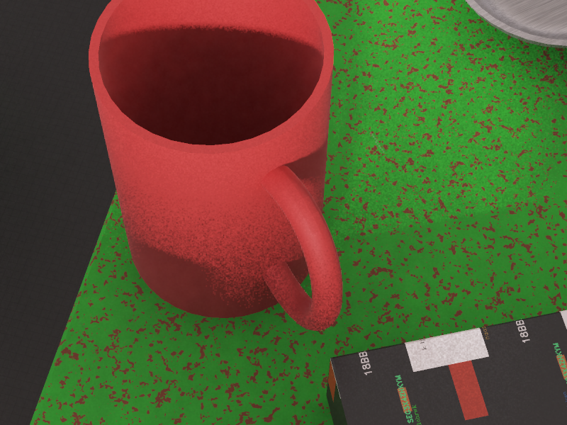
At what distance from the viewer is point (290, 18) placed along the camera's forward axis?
0.388m

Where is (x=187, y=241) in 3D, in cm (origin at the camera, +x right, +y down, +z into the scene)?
(-3.2, 1.0, 39.5)

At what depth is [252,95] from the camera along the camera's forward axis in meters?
0.440

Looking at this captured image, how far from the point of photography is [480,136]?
486 millimetres

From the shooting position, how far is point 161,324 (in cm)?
44.3

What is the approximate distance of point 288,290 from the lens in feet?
1.362

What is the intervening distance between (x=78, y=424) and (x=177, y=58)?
5.32 inches

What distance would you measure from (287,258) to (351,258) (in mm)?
43

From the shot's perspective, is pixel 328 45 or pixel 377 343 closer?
pixel 328 45

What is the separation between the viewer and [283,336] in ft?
1.446

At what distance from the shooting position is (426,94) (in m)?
0.496

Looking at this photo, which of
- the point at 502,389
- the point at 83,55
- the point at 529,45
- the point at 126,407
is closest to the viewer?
the point at 502,389

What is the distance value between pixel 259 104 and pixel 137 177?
3.38 inches

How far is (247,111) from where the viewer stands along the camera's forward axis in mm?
451

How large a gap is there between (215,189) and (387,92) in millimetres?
155

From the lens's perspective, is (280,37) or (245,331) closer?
(280,37)

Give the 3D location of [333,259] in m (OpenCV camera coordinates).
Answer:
(0.015, 0.014, 0.360)
